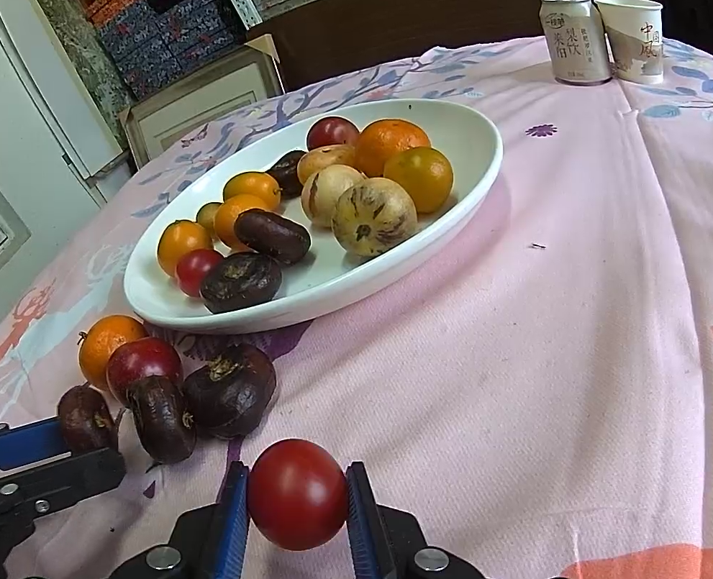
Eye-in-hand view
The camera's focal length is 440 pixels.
what depth is pixel x=488, y=208 at
Report lengths in cm. Round it. Answer in JSON.
Answer:
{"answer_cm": 24}
Estimate how far the red cherry tomato at x=298, y=494 lies from the can at x=577, y=41 in the physical scene. Report lengths in cm. Round it. Answer in JSON.
Answer:
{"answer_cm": 45}
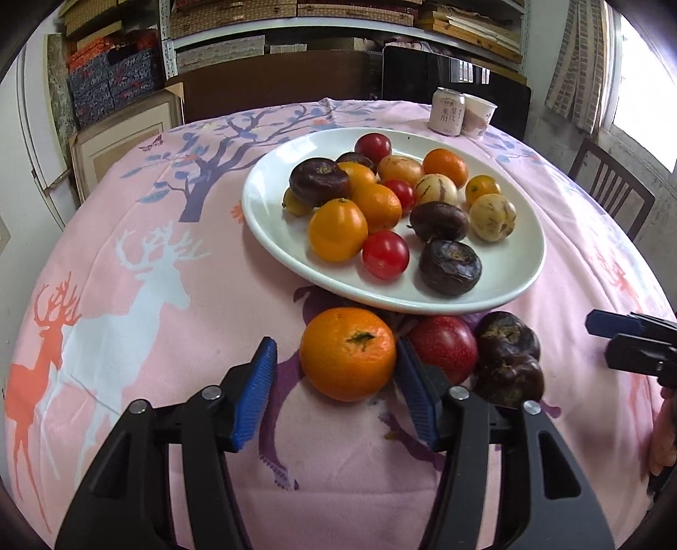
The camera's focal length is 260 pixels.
what depth is the loose orange at x=347, y=353 at
Report lengths in cm. Round it. Answer in JSON.
Answer:
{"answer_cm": 10}
Estimate how far the red plum-like fruit at x=444, y=348 lies from the loose orange at x=347, y=353 in the physical scene. Report lengths in cm. Round it. Answer in JSON.
Answer:
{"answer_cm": 4}
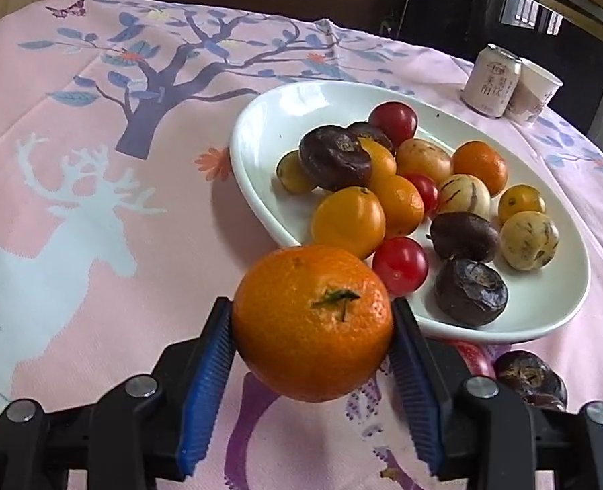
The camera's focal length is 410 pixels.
what depth is the pink cloth at x=14, y=235 at
Report lengths in cm. Round it. Answer in JSON.
Answer:
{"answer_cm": 17}
Estimate how far the round bumpy orange at x=313, y=322 lies from pixel x=380, y=296 in the physical scene. Report lengths in cm. Round it. Answer in JSON.
Answer:
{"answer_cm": 2}
